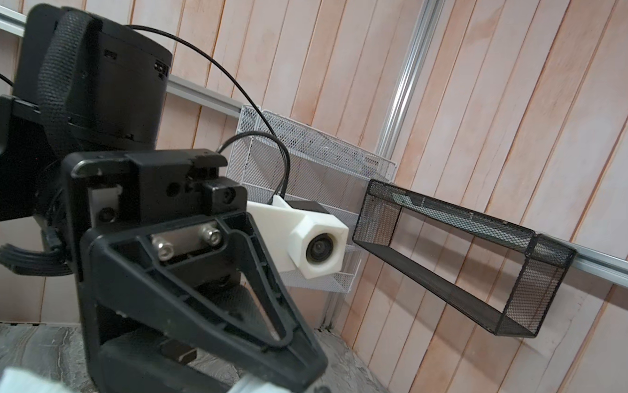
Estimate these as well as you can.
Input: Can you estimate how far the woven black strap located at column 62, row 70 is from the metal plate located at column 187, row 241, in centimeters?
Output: 10.1
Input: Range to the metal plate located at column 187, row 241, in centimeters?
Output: 13.0
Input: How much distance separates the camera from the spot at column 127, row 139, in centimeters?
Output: 16.9
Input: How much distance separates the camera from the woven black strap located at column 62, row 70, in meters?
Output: 0.152
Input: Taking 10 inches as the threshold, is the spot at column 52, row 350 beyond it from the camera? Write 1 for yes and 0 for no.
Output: 1
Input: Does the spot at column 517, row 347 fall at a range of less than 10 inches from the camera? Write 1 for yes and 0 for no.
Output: 0
